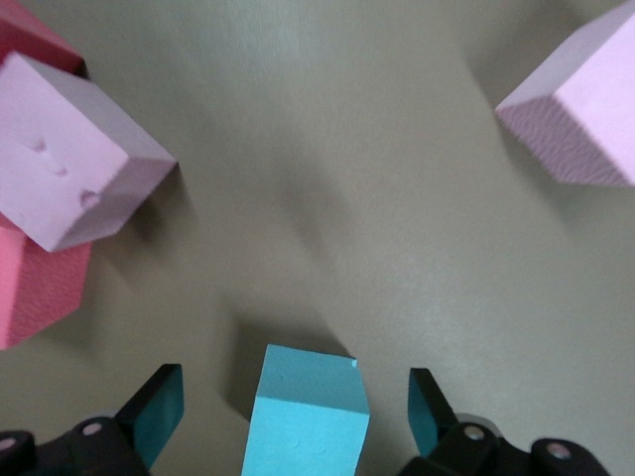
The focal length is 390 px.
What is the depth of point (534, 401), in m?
0.26
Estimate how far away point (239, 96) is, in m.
0.22
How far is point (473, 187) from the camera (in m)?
0.23
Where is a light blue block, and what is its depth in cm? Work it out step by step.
Location: (310, 421)
Edges: (253, 409), (367, 428)
Size in the image = √((367 - 253)² + (428 - 409)²) = 116 px
Real size ≈ 5.8 cm
Depth = focal length · real size / size in the image = 390 · 5.8 / 116 = 19.5 cm
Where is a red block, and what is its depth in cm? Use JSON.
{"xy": [30, 288], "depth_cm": 18.8}
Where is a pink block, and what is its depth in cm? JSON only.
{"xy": [74, 149], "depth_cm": 16.7}
